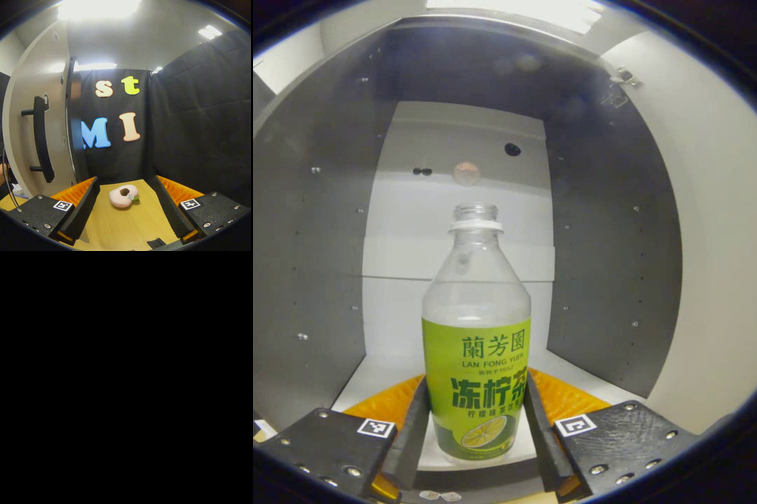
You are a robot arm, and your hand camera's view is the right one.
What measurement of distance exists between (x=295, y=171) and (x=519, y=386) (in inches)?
8.83

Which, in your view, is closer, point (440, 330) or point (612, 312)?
point (440, 330)

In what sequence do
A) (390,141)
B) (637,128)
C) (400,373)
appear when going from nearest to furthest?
1. (637,128)
2. (400,373)
3. (390,141)

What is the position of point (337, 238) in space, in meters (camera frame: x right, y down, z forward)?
(-0.196, -0.018, 0.209)

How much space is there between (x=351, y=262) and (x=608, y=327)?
0.396m

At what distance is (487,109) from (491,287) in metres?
0.573

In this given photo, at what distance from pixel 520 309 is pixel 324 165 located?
22.5 centimetres

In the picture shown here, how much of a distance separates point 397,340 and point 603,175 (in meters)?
0.476

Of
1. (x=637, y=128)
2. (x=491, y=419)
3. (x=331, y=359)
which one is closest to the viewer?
(x=491, y=419)

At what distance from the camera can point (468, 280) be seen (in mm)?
100

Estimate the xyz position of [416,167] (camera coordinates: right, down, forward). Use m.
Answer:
(-0.168, -0.191, 0.386)

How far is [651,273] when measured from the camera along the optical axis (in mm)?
236

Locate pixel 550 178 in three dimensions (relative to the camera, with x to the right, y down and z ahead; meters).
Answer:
(0.111, -0.194, 0.496)

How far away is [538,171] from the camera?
19.22 inches

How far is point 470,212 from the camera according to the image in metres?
0.113

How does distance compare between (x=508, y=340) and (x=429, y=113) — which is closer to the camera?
(x=508, y=340)

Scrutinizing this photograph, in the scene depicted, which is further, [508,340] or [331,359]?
[331,359]

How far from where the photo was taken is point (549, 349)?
1.437 feet

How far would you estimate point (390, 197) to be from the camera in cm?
35.9

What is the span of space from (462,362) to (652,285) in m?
0.249

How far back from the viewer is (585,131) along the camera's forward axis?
0.352 m

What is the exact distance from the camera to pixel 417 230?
1.213 ft

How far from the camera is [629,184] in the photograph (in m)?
0.272
